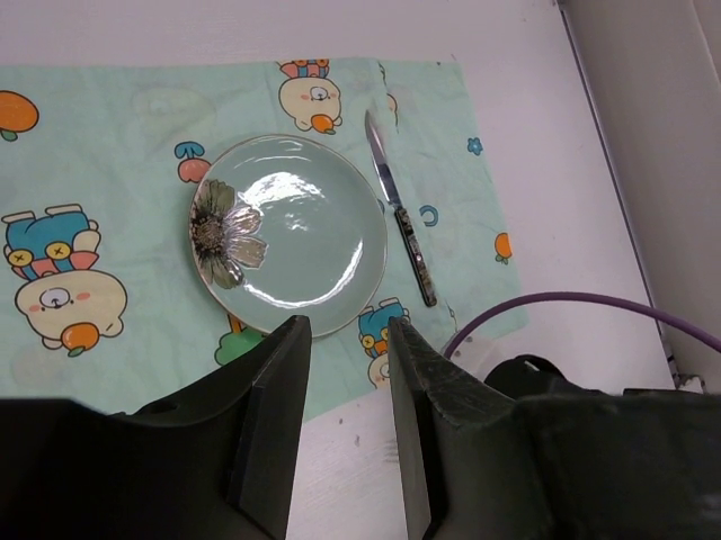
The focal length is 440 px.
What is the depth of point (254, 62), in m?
0.45
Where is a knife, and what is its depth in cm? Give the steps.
Location: (421, 272)
Opposite edges: (365, 118), (433, 305)
Span in pixels = sqrt((433 - 365)^2 + (305 - 118)^2) = 199 px
Physical span: about 22.8 cm
Depth = focal length * physical span / span in pixels = 440 * 22.8 / 199 = 50.4 cm
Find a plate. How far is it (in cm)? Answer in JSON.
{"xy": [288, 236], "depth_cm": 43.9}
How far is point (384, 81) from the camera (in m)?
0.52
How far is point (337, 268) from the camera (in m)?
0.46
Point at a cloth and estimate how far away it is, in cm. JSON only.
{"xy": [110, 321], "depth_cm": 35.8}
